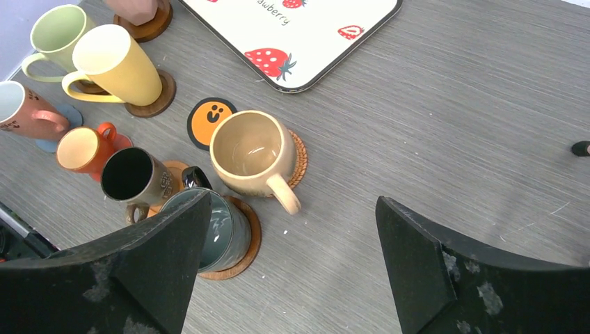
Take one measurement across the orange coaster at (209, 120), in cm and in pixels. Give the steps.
True size ≈ 8.1 cm
Edge pixels: (192, 141), (223, 99)
Size in the image = √((223 - 192)² + (141 - 99)²) = 52 px
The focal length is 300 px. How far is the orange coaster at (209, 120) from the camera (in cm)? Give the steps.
Distance from the camera = focal length × true size / size in the image = 300 × 8.1 / 52 = 46.7 cm
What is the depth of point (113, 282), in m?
0.073
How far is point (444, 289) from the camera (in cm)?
8.0
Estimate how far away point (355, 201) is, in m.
0.397
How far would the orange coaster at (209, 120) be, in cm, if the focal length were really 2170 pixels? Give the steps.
Distance from the camera = focal length × true size / size in the image = 2170 × 8.1 / 52 = 338.0 cm
